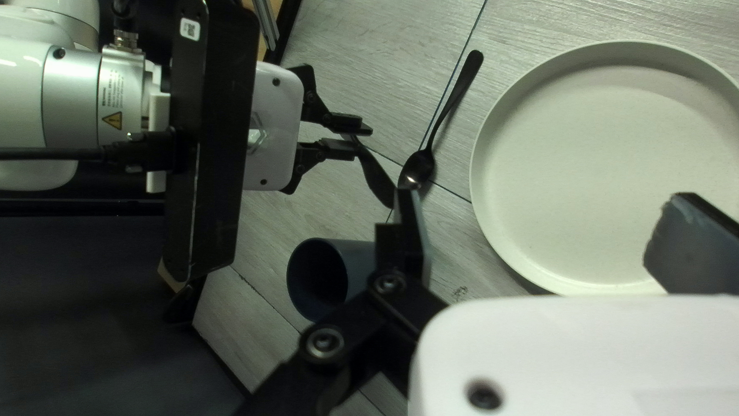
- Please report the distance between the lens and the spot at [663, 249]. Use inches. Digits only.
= 5.6
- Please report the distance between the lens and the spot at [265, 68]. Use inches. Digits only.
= 12.7
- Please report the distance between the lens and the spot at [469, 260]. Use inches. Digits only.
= 19.7
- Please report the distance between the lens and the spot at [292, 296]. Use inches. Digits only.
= 18.4
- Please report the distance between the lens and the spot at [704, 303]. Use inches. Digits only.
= 3.2
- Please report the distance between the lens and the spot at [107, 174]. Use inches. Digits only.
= 40.9
